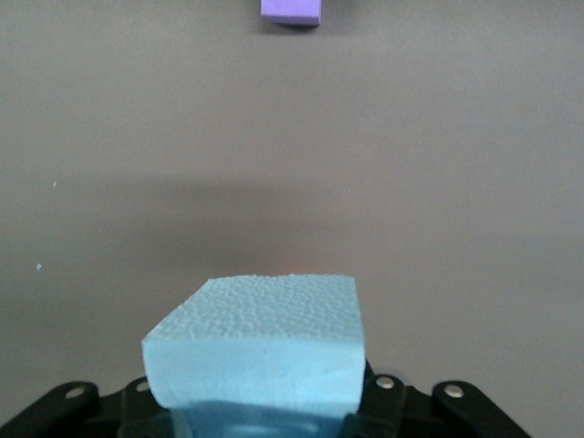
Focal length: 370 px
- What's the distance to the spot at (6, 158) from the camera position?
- 54.3 centimeters
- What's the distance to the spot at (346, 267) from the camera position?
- 54.3 centimeters
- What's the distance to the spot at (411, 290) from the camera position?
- 54.5 centimeters
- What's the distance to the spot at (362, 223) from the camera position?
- 51.8 centimeters
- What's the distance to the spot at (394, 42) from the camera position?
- 44.0 centimeters
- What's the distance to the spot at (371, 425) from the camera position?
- 8.9 centimeters
